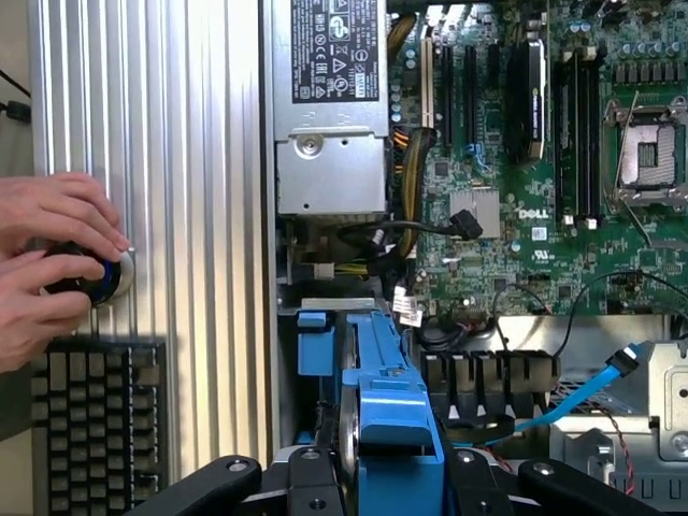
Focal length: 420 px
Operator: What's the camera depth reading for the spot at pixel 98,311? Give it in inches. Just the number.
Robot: 17.0
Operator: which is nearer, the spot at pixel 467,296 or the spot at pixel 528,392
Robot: spot at pixel 528,392
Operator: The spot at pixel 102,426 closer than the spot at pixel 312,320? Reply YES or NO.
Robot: NO
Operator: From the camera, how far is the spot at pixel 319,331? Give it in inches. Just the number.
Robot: 10.2
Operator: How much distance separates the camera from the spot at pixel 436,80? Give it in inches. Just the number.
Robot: 15.1
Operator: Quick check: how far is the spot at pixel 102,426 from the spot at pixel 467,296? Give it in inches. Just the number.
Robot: 14.3
